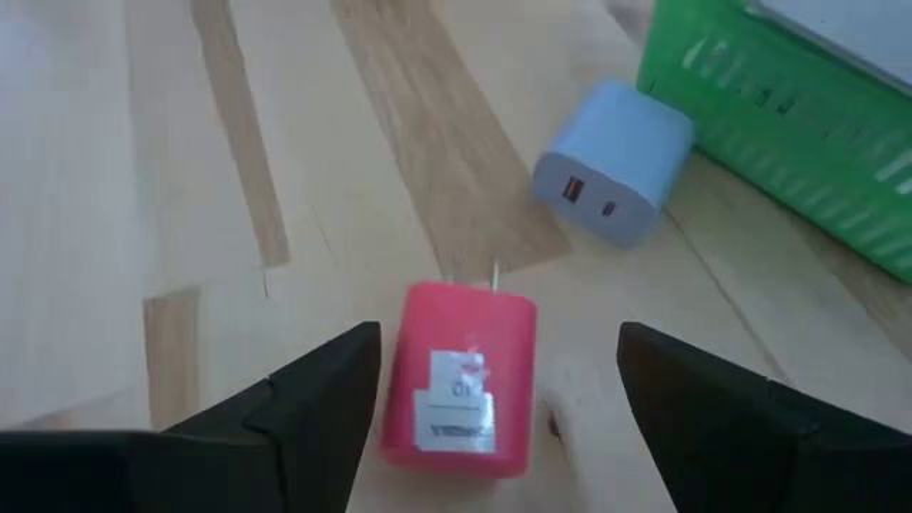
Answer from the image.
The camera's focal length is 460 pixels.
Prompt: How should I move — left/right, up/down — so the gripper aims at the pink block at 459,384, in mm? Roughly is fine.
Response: Jog 10 mm left and 5 mm down.

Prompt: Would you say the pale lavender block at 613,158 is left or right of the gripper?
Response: From what I can see, right.

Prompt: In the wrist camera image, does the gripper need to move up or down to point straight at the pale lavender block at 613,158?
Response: I'd say up.

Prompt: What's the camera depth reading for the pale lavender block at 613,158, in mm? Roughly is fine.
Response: It's roughly 147 mm from the lens.

